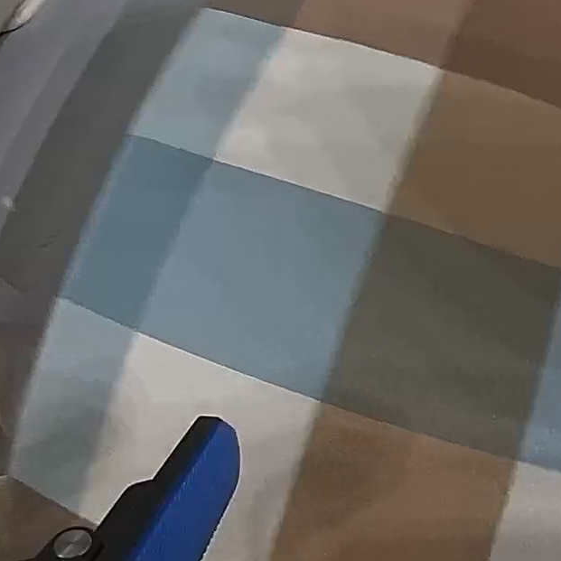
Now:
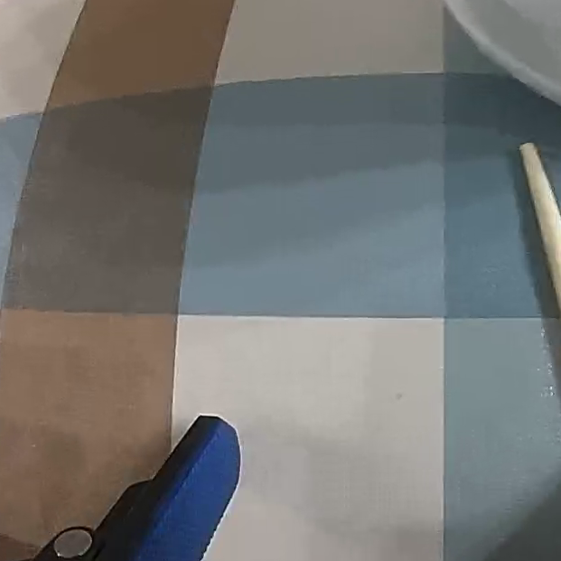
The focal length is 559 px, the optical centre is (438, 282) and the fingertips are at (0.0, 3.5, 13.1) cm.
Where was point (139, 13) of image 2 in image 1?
[487, 151]
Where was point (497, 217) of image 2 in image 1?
out of view
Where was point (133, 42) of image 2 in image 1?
[487, 186]
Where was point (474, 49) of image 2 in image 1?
out of view
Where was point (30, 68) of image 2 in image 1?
[359, 149]
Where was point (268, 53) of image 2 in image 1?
out of view
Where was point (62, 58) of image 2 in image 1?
[405, 161]
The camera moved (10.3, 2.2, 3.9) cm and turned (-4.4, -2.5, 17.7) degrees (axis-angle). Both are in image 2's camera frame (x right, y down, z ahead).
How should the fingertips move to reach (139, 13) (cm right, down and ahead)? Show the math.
Match in image 1: (487, 151)
Lens distortion: too large to triangulate
Depth by eye ~ 14.1 cm
Right of the camera ~ -9.3 cm
Down from the camera ~ -8.4 cm
From the fingertips = (right, down, depth) - fingertips = (-9.3, -8.4, 14.1) - (0.0, 3.5, 13.1) = (-9.3, -11.9, 1.0) cm
If I closed now, would that point be between the fingertips? no
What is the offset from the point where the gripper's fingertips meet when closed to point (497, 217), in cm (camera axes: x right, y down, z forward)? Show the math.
Match in image 1: out of view, so can't triangulate
Depth by eye ~ 12.4 cm
Right of the camera = (x - centre x) * depth / focal length = (497 - 438) * 12.4 / 559 = 1.3 cm
Down from the camera = (y - centre y) * depth / focal length = (217 - 282) * 12.4 / 559 = -1.4 cm
From the fingertips = (right, down, depth) - fingertips = (1.3, -1.4, 12.4) - (0.0, 3.5, 13.1) = (1.3, -4.9, -0.7) cm
If I closed now, would that point be between the fingertips? no
